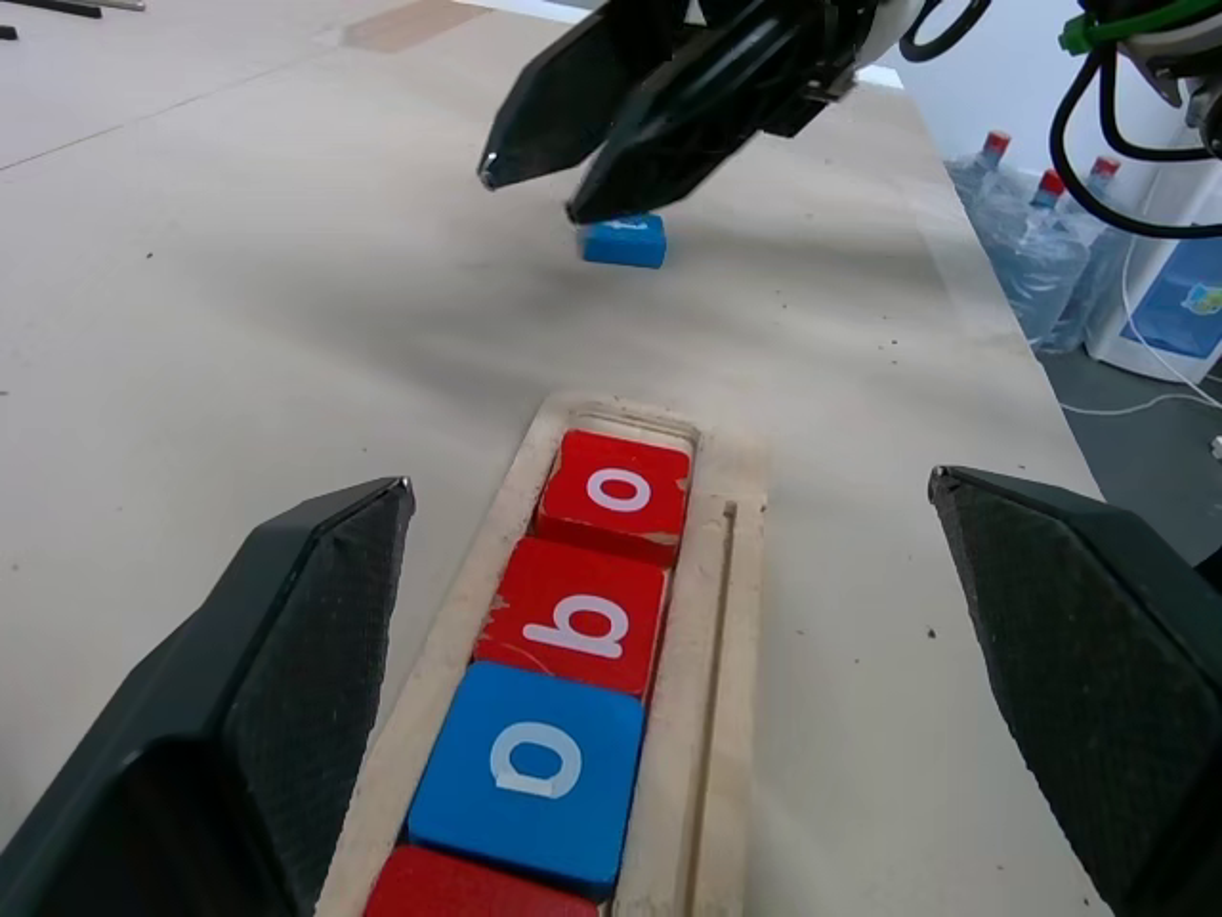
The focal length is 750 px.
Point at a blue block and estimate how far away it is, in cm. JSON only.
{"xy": [625, 241], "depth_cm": 27.5}
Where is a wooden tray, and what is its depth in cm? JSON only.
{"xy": [711, 575], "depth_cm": 16.0}
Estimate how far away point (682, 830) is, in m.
0.115
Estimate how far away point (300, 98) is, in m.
0.378
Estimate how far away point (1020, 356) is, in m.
0.276
